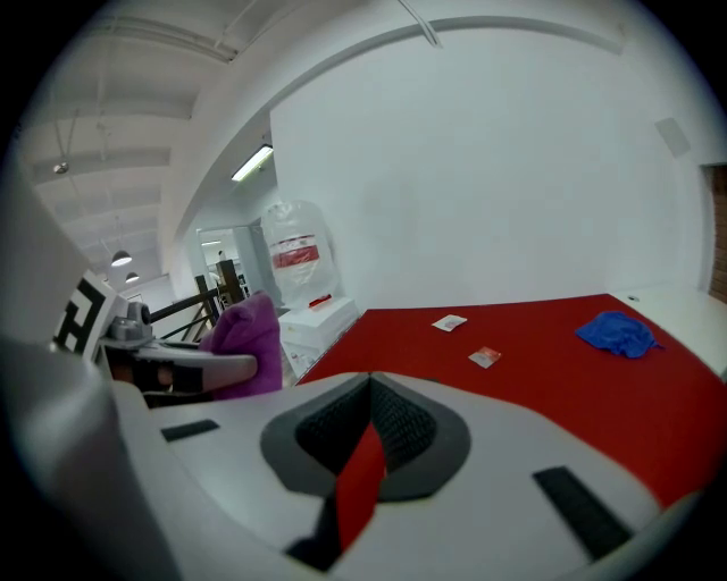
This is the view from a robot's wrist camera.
[request] Measure how far the spot at (359, 297) and the purple cloth @ (245, 337) are from each other. I need it in cm. Roughly is fine. Write numbers in words.
[reply] seventy-four centimetres
[request] depth from camera for the spot at (353, 242)
I need it in cm. Roughly is fine. Write numbers in words.
[reply] seventy-nine centimetres
[request] Please report the distance between the lens and the purple cloth @ (245, 337). I need it in cm. Roughly is fine. Write numbers in words.
[reply] fourteen centimetres
[request] Can you measure the spot at (268, 243) to the spot at (353, 242) (cm)? Roughly is fine. Write numbers in words.
[reply] thirty-eight centimetres
[request] How far is the spot at (266, 237) from me, looking through this camera (cm)? Roughly is fine. Write numbers in words.
[reply] sixty-three centimetres
[request] The spot at (434, 225) and the spot at (359, 297): how much farther off is the second one (cm)? Roughly is fine. Write numbers in words.
[reply] twenty-four centimetres
[request] How far apart are the spot at (266, 237) and the spot at (494, 393) in real space, point to point (cm)? Roughly is fine. Write numbers in words.
[reply] eighty-seven centimetres
[request] Can you tell if the spot at (257, 262) is closer to the camera than the spot at (268, 243)?
[reply] nope
